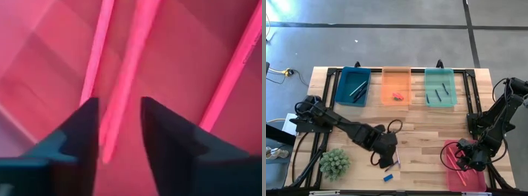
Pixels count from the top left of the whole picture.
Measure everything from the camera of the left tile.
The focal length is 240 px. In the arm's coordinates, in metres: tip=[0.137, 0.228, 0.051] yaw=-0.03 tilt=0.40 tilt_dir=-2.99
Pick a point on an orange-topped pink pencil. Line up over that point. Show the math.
Orange-topped pink pencil: pixel (136, 43)
Going straight down, the gripper lands at: (150, 59)
Offset right in the picture ≈ -0.010 m
Offset up in the picture ≈ 0.011 m
Picture right, in the arm's axes = (cos(yaw), sin(yaw)) = (cos(-0.03), sin(-0.03)) = (1.000, -0.030)
Picture up, in the arm's axes = (-sin(yaw), cos(yaw)) = (0.030, 1.000)
Move = offset right * picture right + offset up * picture up = -0.010 * (1.000, -0.030) + 0.011 * (0.030, 1.000) = (-0.010, 0.011) m
Target = tip + move = (0.137, 0.228) + (-0.010, 0.011) = (0.127, 0.239) m
Distance to move = sqrt((-0.010)^2 + 0.011^2) = 0.015 m
Lined up before the move (within 0.02 m)? 0.015 < 0.02, so yes
